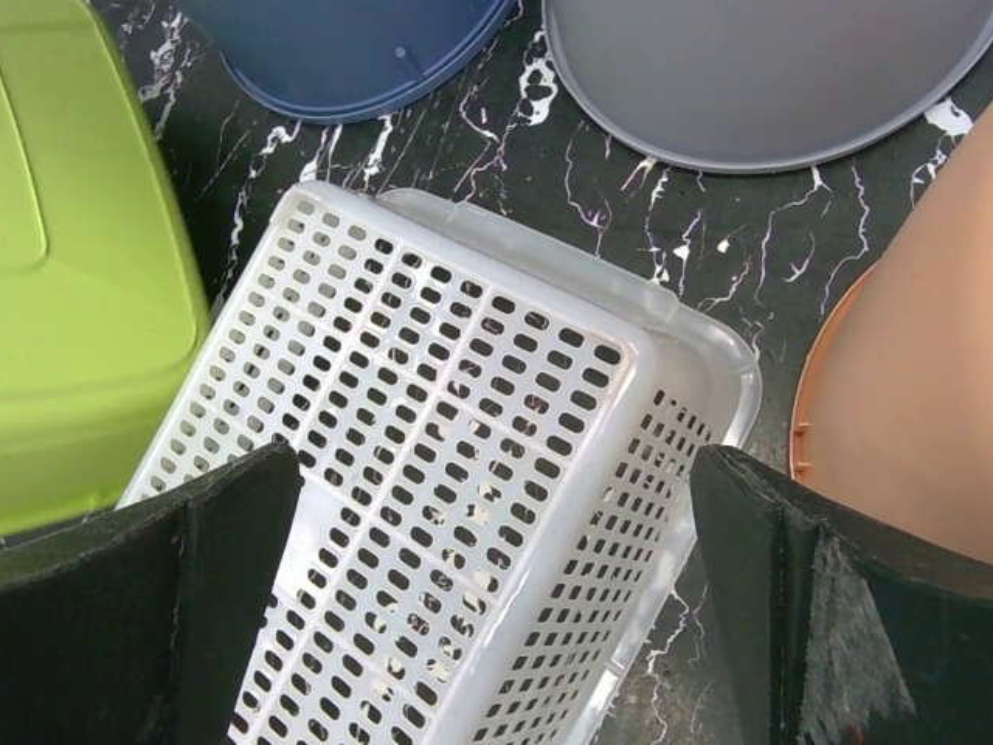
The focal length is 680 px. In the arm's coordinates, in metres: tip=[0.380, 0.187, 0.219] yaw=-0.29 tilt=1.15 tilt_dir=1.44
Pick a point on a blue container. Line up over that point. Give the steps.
Blue container: pixel (334, 61)
Where the gripper would land: (597, 491)
Gap right in the image ≈ -0.160 m
Gap up in the image ≈ 0.259 m
Image right, in the arm's axes = (cos(yaw), sin(yaw)) = (cos(-0.29), sin(-0.29)) = (0.958, -0.286)
Image up, in the arm's axes = (-sin(yaw), cos(yaw)) = (0.286, 0.958)
Move = gap right × image right + gap up × image up = -0.160 × (0.958, -0.286) + 0.259 × (0.286, 0.958) = (-0.079, 0.294) m
New position = tip + move = (0.380, 0.187) + (-0.079, 0.294) = (0.301, 0.481) m
Distance to move = √((-0.079)² + 0.294²) = 0.304 m
Lined up before moving (within 0.02 m)? 0.304 ≥ 0.02, so no
